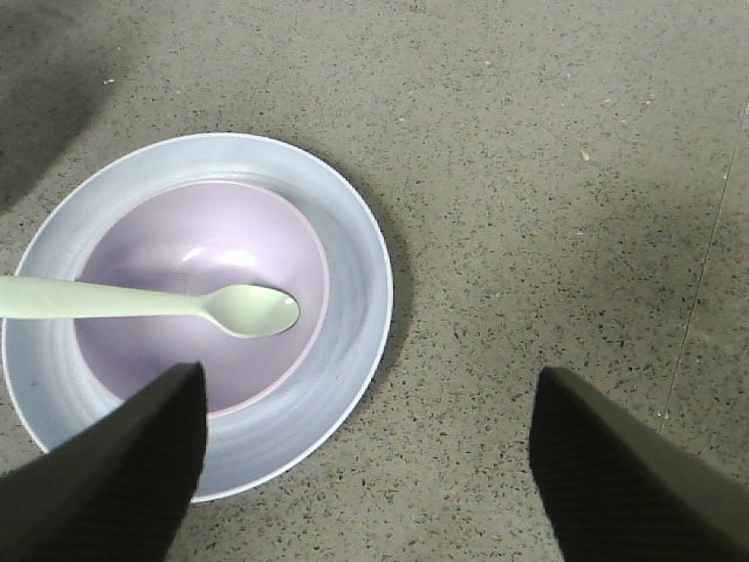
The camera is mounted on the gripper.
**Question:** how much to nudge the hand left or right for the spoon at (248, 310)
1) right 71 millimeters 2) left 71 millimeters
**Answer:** 2

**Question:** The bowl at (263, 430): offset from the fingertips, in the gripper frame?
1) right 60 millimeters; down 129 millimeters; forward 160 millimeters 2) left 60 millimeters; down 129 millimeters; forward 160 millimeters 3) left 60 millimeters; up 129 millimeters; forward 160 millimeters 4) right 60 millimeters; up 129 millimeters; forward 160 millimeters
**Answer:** 2

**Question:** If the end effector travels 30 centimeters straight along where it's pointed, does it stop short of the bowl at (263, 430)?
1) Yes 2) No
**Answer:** 2

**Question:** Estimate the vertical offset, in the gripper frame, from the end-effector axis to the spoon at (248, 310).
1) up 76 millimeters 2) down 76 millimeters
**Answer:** 2

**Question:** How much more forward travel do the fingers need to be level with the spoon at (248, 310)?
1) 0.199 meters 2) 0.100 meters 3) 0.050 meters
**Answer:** 1

